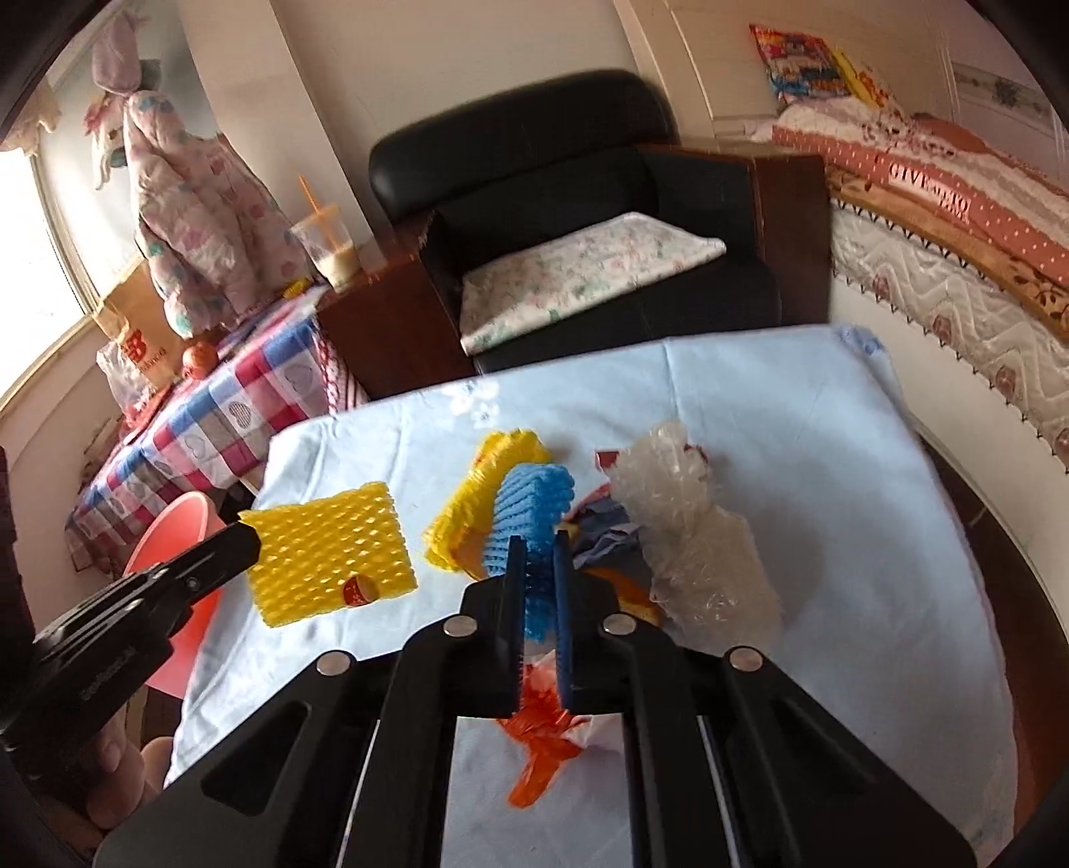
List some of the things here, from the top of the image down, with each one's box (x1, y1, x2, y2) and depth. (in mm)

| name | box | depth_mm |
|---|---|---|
| black leather armchair | [369, 71, 780, 371] | 875 |
| plastic cup | [292, 204, 360, 289] | 515 |
| floral cushion | [460, 212, 726, 356] | 674 |
| clear plastic bag | [607, 420, 782, 654] | 130 |
| yellow plastic wrapper | [424, 429, 552, 578] | 212 |
| yellow plastic wrapper | [240, 482, 417, 627] | 167 |
| orange plastic wrapper | [498, 664, 590, 809] | 117 |

